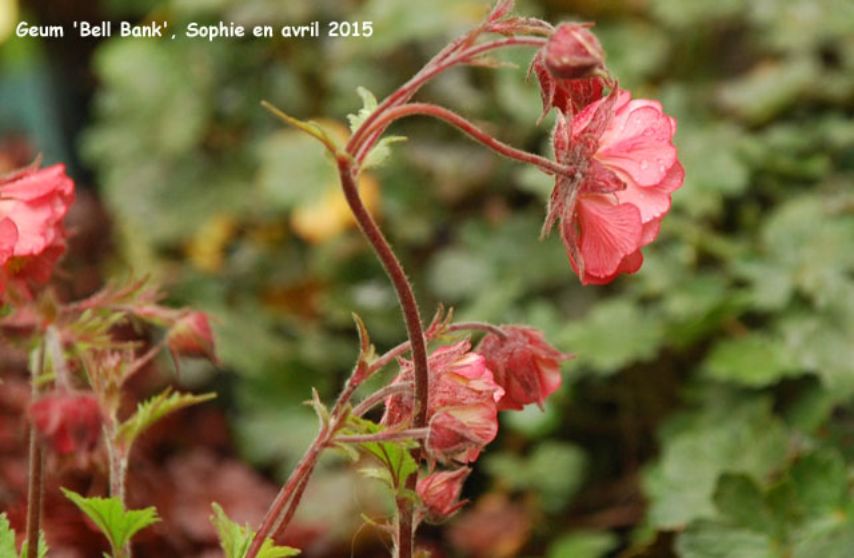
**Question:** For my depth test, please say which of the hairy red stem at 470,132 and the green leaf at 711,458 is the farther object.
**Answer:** The green leaf

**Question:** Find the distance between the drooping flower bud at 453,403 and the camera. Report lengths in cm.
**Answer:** ~25.3 cm

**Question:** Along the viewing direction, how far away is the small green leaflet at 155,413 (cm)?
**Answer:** ~27.9 cm

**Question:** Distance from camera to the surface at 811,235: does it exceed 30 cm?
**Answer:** Yes

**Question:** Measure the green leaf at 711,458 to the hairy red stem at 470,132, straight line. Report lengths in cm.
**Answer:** ~22.8 cm

